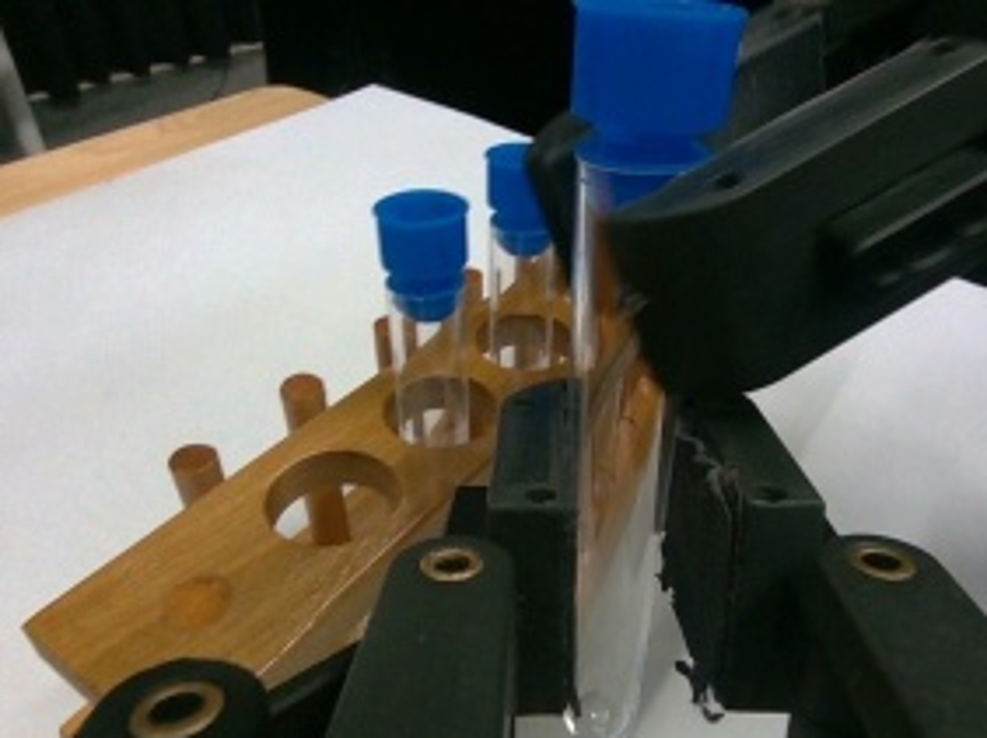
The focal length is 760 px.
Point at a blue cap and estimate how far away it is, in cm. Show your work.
Pixel: (645, 68)
Edge pixels: (572, 103), (729, 103)
Apparent size = 729 - 572 = 157 px
Physical size ≈ 1.3 cm
Distance from the camera = focal length · physical size / apparent size = 760 · 1.3 / 157 = 6.3 cm
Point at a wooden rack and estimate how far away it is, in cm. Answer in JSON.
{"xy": [243, 578], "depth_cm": 11.9}
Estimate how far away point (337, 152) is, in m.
0.439
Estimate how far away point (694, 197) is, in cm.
7.1
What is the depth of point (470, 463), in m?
0.142
